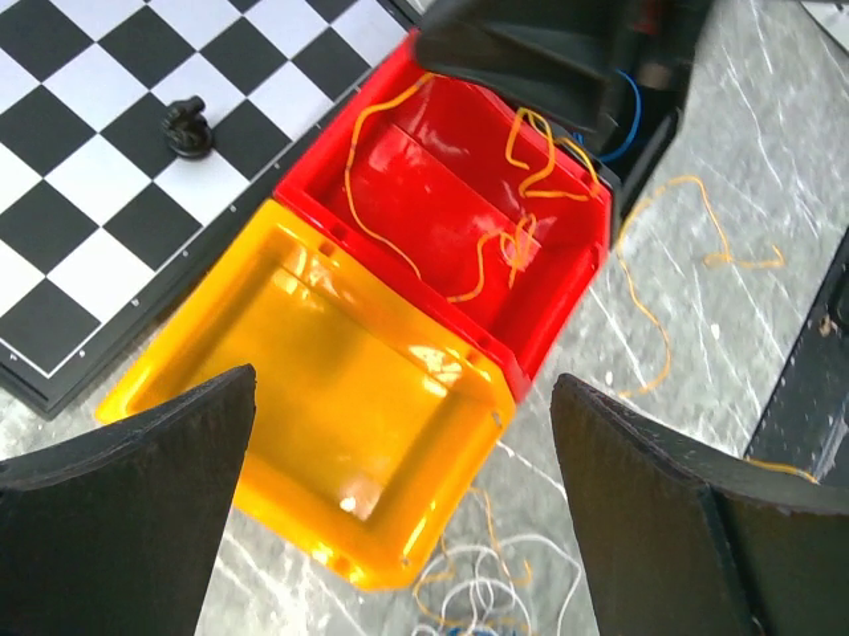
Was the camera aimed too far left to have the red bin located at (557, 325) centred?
yes
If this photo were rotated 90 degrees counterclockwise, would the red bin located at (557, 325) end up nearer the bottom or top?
top
